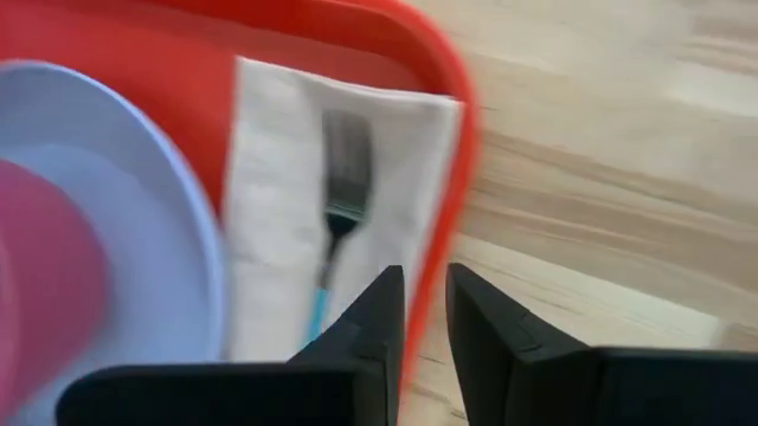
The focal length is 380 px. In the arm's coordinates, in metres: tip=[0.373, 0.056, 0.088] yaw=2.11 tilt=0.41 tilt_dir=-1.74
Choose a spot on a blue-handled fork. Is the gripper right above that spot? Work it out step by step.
Blue-handled fork: at (338, 178)
Where the gripper would land: (463, 234)
Gap right in the image ≈ -0.064 m
Gap up in the image ≈ 0.029 m
Image right, in the arm's axes = (cos(yaw), sin(yaw)) = (cos(2.11), sin(2.11)) = (-0.513, 0.858)
Image up, in the arm's axes = (-sin(yaw), cos(yaw)) = (-0.858, -0.513)
Move = gap right * image right + gap up * image up = -0.064 * (-0.513, 0.858) + 0.029 * (-0.858, -0.513) = (0.008, -0.070) m
Target = tip + move = (0.373, 0.056) + (0.008, -0.070) = (0.381, -0.014) m
Distance to move = sqrt(0.008^2 + (-0.070)^2) = 0.070 m
Lined up (within 0.02 m)? 0.070 >= 0.02, so no
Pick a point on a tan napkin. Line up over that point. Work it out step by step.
Tan napkin: at (272, 178)
Where the gripper would land: (463, 234)
Gap right in the image ≈ -0.105 m
Gap up in the image ≈ 0.029 m
Image right, in the arm's axes = (cos(yaw), sin(yaw)) = (cos(2.11), sin(2.11)) = (-0.513, 0.858)
Image up, in the arm's axes = (-sin(yaw), cos(yaw)) = (-0.858, -0.513)
Move = gap right * image right + gap up * image up = -0.105 * (-0.513, 0.858) + 0.029 * (-0.858, -0.513) = (0.029, -0.105) m
Target = tip + move = (0.373, 0.056) + (0.029, -0.105) = (0.402, -0.049) m
Distance to move = sqrt(0.029^2 + (-0.105)^2) = 0.109 m
Lined up before moving (within 0.02 m)? 0.109 >= 0.02, so no
